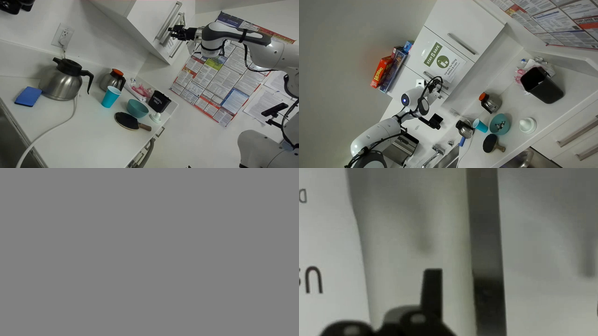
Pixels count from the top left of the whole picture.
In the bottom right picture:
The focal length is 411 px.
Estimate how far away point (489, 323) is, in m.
0.171
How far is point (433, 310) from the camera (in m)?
0.129
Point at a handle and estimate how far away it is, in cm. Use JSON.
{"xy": [483, 184], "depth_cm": 16.9}
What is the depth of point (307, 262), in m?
0.200
